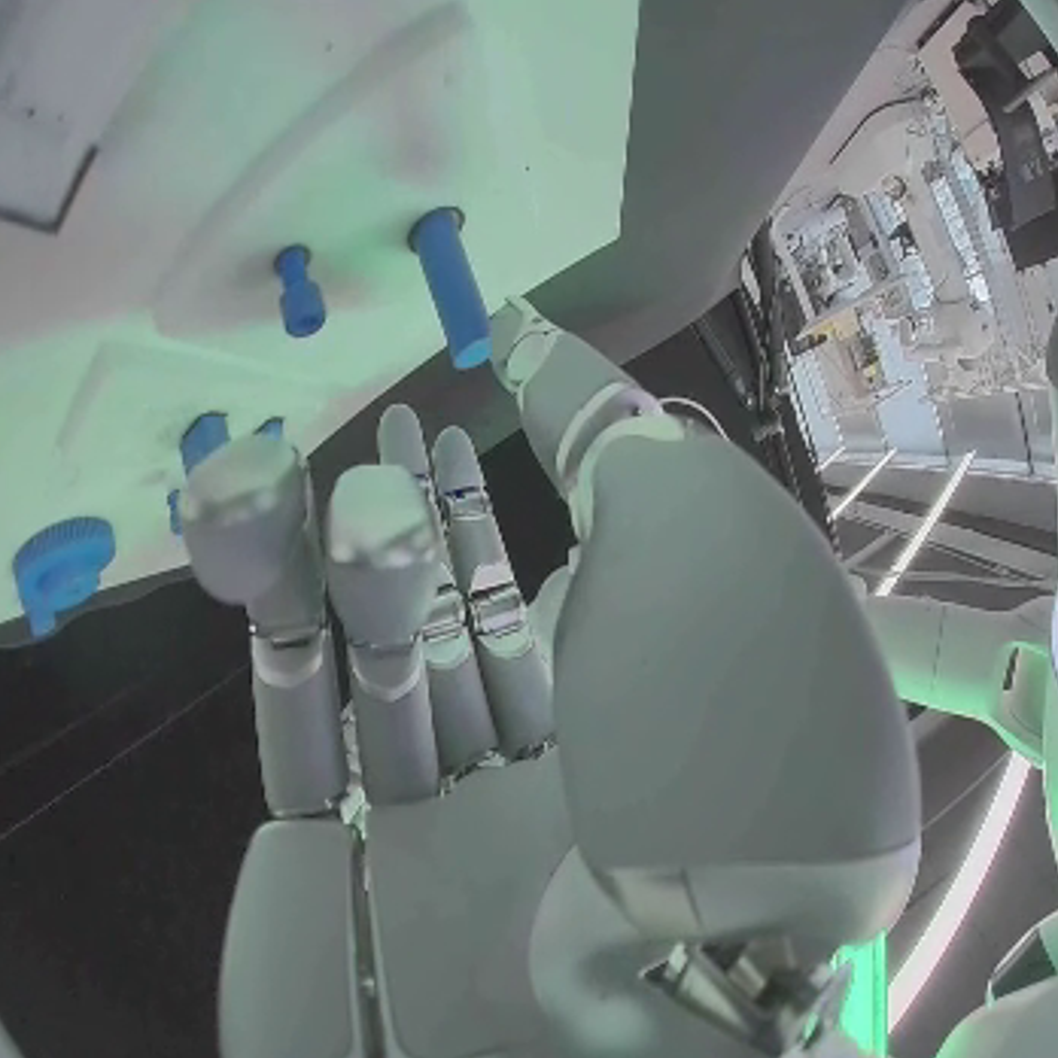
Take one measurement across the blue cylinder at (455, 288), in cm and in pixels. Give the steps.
True size ≈ 4.6 cm
Opposite edges: (431, 215), (480, 362)
Size in the image = √((480 − 431)² + (362 − 215)²) = 155 px
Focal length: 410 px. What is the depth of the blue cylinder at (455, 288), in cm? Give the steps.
Distance = focal length × true size / size in the image = 410 × 4.6 / 155 = 12.2 cm
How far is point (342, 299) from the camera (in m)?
0.130
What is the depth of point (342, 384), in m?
0.189
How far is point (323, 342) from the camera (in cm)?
14.6
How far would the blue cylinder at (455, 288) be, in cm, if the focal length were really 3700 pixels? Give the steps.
Distance = focal length × true size / size in the image = 3700 × 4.6 / 155 = 109.8 cm
